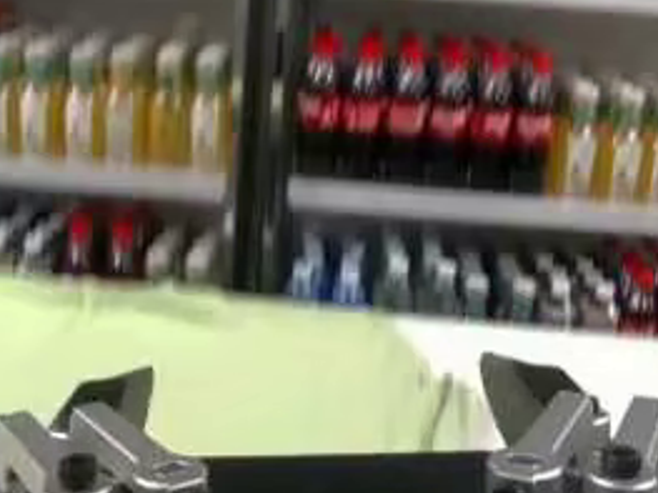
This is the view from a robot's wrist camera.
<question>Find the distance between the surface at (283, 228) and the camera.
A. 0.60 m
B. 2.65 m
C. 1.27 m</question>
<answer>C</answer>
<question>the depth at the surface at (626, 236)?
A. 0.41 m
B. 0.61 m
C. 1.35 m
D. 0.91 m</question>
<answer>C</answer>
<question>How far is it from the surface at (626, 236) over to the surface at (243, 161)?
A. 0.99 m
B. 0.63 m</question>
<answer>B</answer>
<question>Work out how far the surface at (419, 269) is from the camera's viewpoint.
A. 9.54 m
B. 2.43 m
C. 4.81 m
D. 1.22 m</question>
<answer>D</answer>
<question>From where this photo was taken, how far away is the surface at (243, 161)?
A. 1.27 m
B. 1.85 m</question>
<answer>A</answer>
